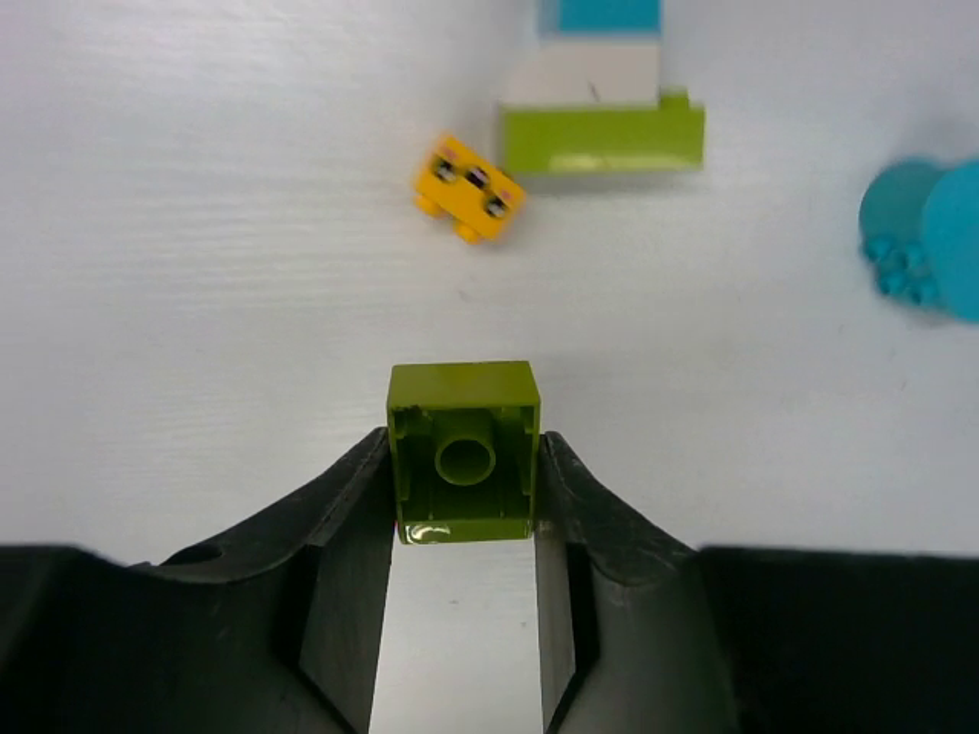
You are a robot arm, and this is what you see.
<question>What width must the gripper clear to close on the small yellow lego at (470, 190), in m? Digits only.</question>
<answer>0.020</answer>
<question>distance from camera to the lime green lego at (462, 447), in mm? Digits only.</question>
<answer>140</answer>
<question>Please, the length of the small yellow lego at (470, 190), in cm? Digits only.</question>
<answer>3.2</answer>
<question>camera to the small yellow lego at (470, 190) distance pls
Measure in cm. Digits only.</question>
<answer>18.4</answer>
